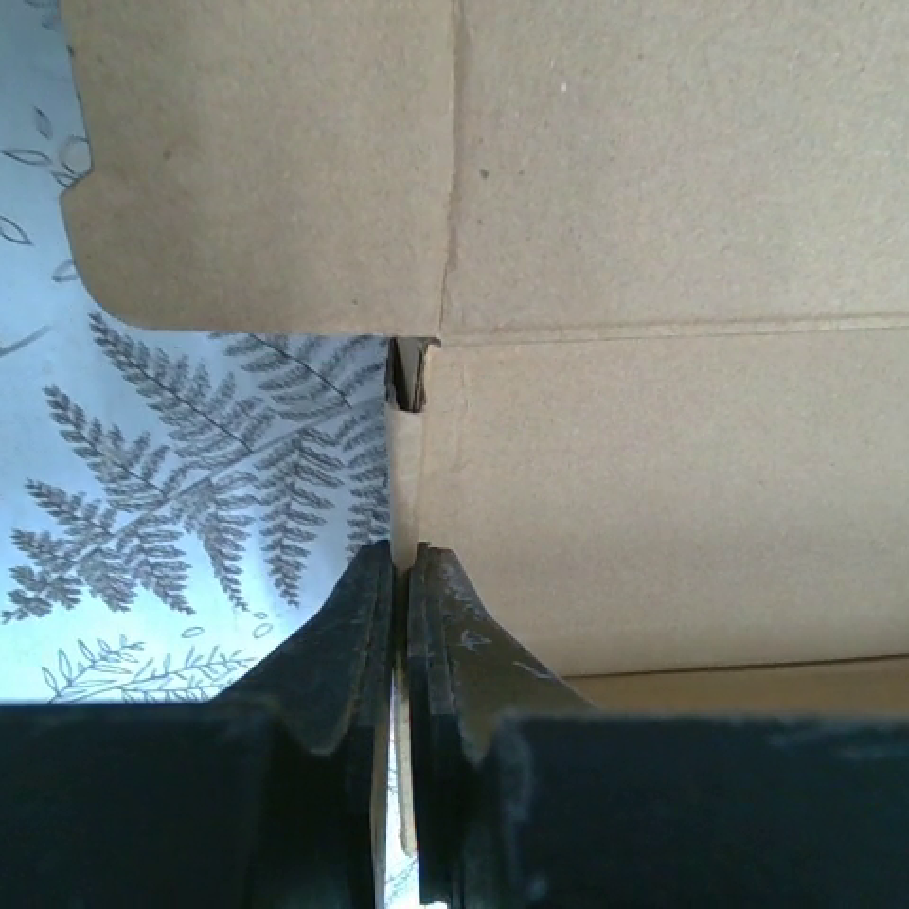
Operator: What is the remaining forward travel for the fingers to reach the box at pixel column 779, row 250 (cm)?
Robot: approximately 0.7 cm
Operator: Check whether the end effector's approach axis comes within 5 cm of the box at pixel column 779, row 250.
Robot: no
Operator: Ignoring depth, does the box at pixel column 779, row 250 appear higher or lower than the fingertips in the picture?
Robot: higher
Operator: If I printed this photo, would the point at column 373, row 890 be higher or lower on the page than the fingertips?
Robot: lower
